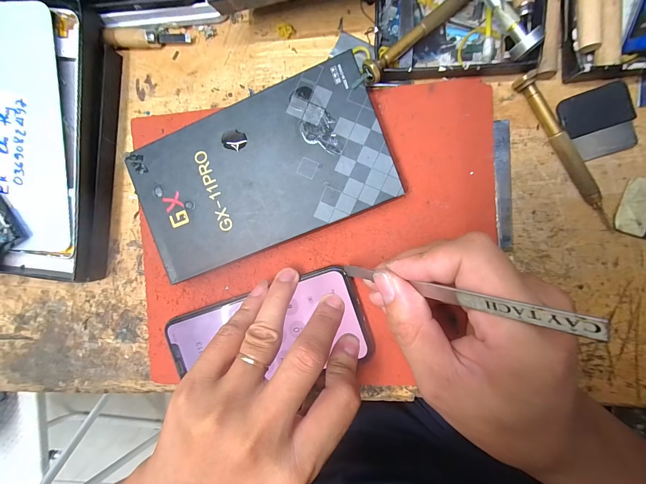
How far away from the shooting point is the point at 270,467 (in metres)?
0.138

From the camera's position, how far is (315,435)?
14.8 cm

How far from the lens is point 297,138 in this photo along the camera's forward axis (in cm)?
19.0

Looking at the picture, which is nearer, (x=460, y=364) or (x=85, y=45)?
(x=460, y=364)

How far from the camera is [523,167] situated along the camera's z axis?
7.64 inches

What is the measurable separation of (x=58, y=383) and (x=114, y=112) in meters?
0.225

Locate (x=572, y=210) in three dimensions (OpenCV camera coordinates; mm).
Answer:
(163, -21, 191)

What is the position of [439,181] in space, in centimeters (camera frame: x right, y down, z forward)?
(7.8, -4.1, 19.6)

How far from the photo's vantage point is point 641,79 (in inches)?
7.11

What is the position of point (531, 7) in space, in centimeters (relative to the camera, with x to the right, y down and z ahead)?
(12.5, -14.1, 17.5)

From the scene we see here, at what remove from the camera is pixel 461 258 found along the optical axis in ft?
0.403

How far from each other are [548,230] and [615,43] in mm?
113

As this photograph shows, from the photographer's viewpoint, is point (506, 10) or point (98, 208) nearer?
point (506, 10)

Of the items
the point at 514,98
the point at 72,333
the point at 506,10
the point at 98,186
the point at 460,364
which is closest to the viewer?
the point at 460,364

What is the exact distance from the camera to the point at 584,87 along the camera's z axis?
0.187 m

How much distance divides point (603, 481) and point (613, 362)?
0.280 ft

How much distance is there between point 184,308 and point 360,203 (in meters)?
0.154

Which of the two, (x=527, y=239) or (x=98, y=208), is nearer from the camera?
(x=527, y=239)

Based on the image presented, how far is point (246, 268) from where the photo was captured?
217 millimetres

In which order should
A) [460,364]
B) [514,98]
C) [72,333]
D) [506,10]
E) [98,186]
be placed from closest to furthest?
[460,364]
[506,10]
[514,98]
[98,186]
[72,333]

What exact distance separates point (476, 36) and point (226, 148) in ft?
0.580

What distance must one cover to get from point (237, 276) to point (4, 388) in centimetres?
23.6

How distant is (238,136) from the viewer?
0.639 ft
